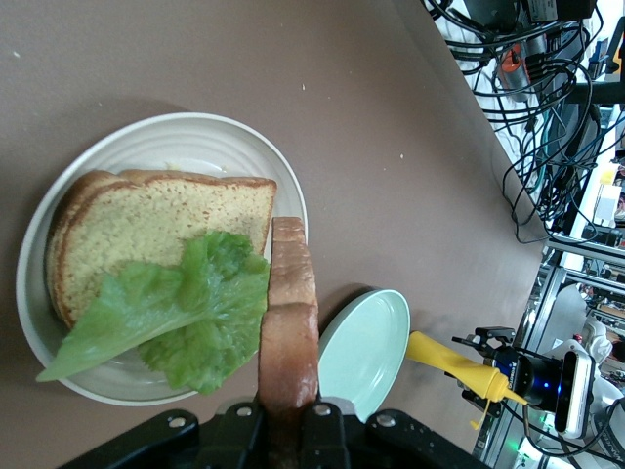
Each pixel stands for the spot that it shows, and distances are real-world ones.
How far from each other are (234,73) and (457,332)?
2.273ft

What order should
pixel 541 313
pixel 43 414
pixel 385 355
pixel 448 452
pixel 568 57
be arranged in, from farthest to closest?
1. pixel 541 313
2. pixel 568 57
3. pixel 385 355
4. pixel 43 414
5. pixel 448 452

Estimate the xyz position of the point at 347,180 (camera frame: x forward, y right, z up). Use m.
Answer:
(0.384, 0.032, 0.059)

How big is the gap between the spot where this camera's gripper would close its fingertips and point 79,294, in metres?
0.129

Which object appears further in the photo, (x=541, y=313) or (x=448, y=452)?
(x=541, y=313)

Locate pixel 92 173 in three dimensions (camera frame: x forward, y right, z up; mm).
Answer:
(197, -117, 34)

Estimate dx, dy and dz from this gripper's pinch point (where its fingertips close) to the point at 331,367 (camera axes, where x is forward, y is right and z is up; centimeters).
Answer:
(27.5, 2.9, -8.8)

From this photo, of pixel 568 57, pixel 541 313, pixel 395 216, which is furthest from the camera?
pixel 541 313

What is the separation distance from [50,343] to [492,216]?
0.742 metres

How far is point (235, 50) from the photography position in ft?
0.847

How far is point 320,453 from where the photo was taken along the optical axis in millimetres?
90

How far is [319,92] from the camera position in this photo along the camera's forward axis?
0.325 metres

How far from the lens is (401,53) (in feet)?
1.294

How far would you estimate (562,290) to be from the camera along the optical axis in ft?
5.554

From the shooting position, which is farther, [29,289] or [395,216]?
[395,216]

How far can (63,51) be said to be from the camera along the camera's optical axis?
19.1 centimetres

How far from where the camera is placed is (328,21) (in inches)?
12.26

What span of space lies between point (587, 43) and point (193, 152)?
2.110ft

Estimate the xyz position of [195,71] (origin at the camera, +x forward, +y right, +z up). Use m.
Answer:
(0.243, -0.077, 0.108)

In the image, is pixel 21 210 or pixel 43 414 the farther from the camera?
pixel 43 414

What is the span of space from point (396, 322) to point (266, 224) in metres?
0.294

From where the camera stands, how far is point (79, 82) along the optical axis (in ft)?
0.653

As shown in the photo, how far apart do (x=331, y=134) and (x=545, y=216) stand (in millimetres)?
950

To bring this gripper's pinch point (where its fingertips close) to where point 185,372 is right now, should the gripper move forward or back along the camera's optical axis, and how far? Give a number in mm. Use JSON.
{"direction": "forward", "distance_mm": 90}

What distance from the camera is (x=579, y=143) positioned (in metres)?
0.935

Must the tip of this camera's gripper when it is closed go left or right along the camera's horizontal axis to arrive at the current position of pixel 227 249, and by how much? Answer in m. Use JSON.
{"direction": "left", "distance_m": 0.051}

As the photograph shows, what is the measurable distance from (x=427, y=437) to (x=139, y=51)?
23.7cm
